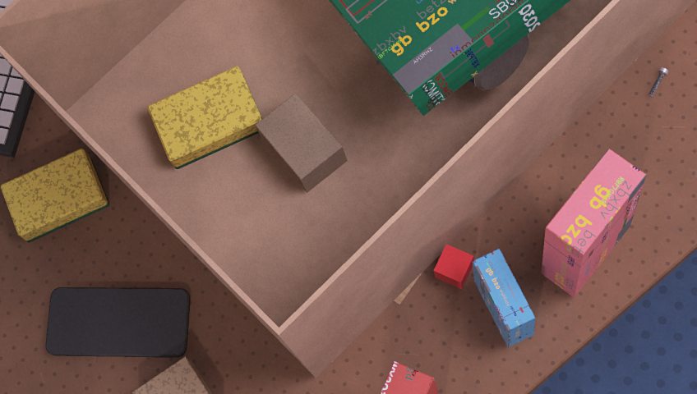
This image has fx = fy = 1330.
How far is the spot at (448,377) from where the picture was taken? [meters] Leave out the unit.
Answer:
1.28
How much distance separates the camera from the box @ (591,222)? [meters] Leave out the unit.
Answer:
1.14
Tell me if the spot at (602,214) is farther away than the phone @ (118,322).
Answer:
No
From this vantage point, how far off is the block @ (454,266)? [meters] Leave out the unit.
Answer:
1.29
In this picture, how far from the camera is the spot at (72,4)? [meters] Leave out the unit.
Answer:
1.28
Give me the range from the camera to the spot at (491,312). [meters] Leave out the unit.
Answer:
1.29
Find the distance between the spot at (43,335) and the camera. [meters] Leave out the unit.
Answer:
1.34
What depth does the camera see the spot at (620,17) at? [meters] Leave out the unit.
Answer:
1.19
